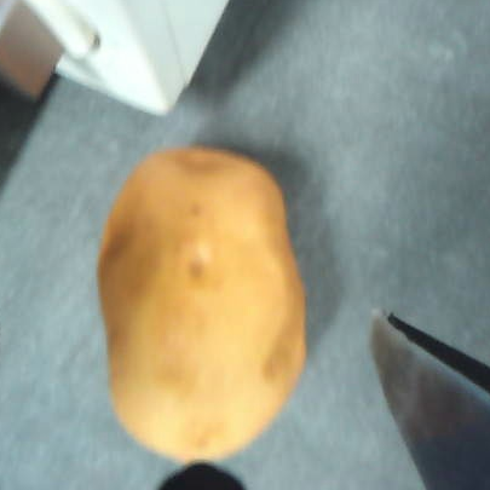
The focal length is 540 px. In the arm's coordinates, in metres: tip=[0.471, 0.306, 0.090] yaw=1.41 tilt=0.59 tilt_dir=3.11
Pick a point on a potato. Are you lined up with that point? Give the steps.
Potato: pixel (202, 299)
Going straight down, the gripper lands at: (197, 323)
Gap right in the image ~ 0.001 m
Gap up in the image ~ 0.006 m
Image right, in the arm's axes = (cos(yaw), sin(yaw)) = (cos(1.41), sin(1.41)) = (0.160, 0.987)
Image up, in the arm's axes = (-sin(yaw), cos(yaw)) = (-0.987, 0.160)
Move = gap right * image right + gap up * image up = 0.001 * (0.160, 0.987) + 0.006 * (-0.987, 0.160) = (-0.006, 0.002) m
Target = tip + move = (0.471, 0.306) + (-0.006, 0.002) = (0.465, 0.308) m
Distance to move = sqrt((-0.006)**2 + 0.002**2) = 0.006 m
Lined up (within 0.02 m)? 0.006 < 0.02, so yes
